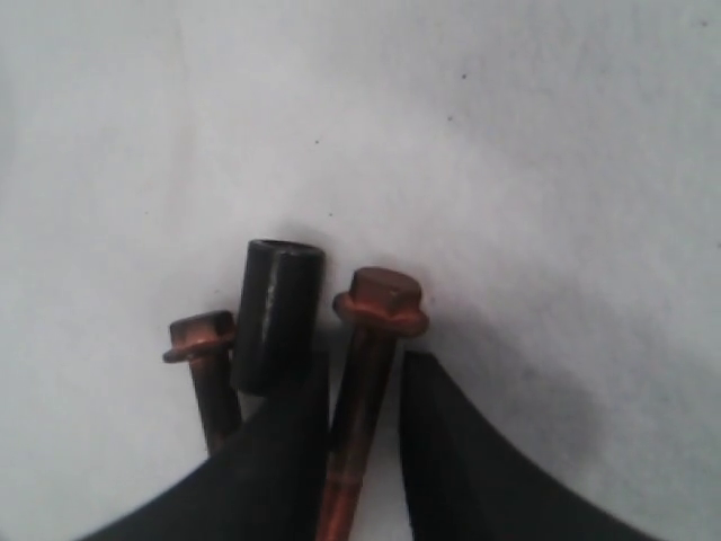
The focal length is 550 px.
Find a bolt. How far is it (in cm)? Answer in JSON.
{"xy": [201, 338], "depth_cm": 11.9}
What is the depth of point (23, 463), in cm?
17.4
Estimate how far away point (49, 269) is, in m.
0.167
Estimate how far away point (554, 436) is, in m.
0.107
